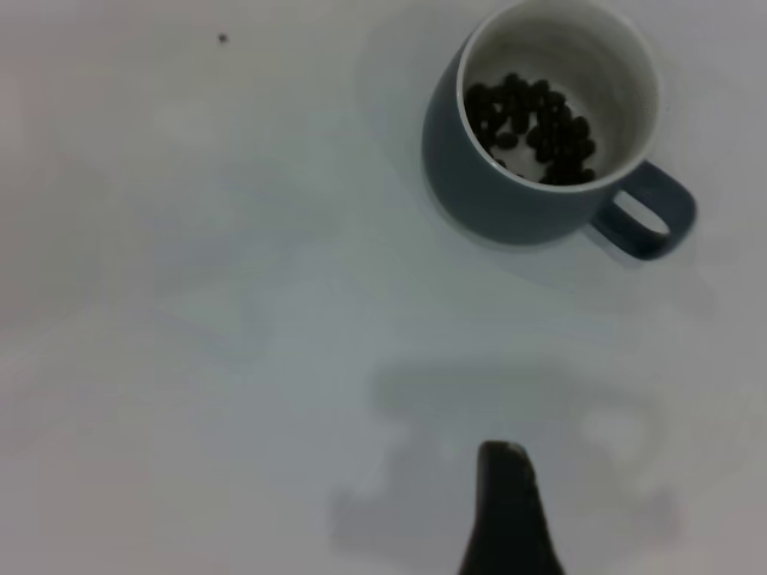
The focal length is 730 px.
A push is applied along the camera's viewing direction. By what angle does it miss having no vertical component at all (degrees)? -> ~82°
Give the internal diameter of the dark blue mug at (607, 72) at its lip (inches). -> ~3 inches
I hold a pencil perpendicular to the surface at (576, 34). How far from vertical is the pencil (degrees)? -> ~84°
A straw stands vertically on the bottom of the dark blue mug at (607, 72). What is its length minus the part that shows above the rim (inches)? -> ~3 inches
